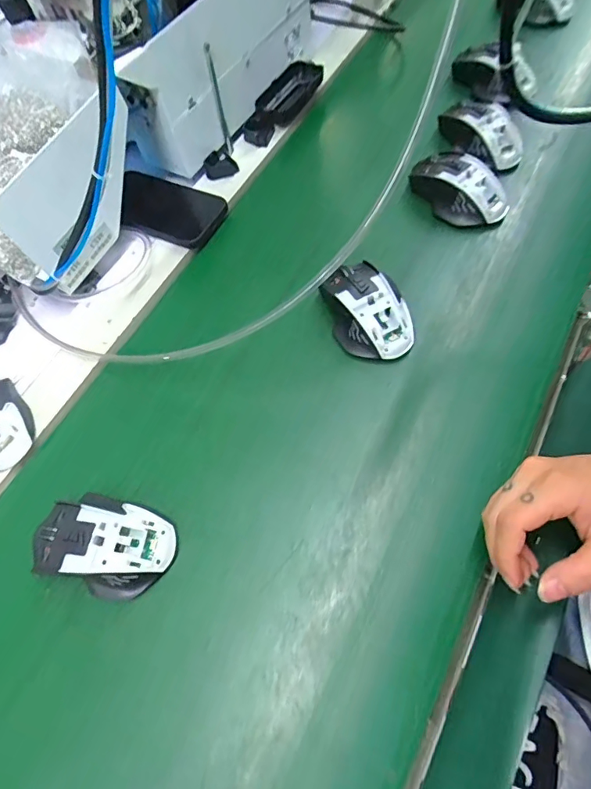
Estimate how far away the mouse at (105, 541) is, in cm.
38.1
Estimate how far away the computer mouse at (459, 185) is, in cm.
53.0
